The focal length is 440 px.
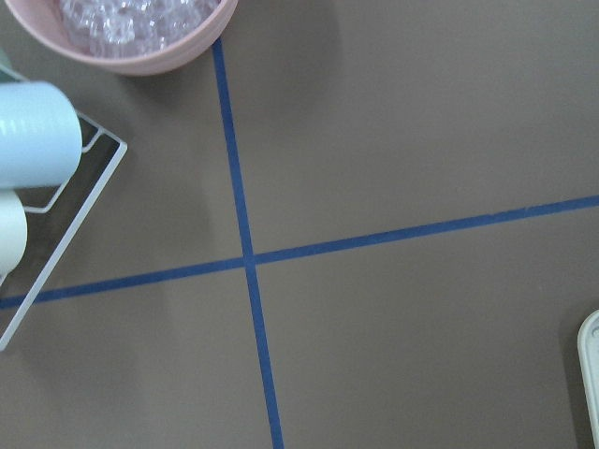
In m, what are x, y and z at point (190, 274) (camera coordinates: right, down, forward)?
(-0.102, 0.044, 0.407)

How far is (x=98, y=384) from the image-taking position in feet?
1.322

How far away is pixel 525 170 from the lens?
41.1 cm

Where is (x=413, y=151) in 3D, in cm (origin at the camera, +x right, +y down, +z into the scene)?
(10.7, -7.2, 41.2)

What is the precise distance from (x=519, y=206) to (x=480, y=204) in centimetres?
3.7

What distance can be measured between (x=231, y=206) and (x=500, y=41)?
11.85 inches

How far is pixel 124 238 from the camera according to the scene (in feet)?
1.340

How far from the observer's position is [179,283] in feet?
1.335

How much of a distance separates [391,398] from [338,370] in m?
0.055

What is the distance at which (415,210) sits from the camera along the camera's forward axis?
41.0 cm

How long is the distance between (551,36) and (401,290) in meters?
0.284

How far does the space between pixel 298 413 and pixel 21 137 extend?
0.317m

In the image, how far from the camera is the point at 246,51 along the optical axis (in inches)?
16.34

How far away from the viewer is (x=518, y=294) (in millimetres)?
407

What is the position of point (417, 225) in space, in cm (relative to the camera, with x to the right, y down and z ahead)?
(11.1, -0.1, 40.9)

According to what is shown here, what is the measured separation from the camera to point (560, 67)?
1.362ft

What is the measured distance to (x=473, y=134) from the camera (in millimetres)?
413

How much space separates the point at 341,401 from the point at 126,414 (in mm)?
199
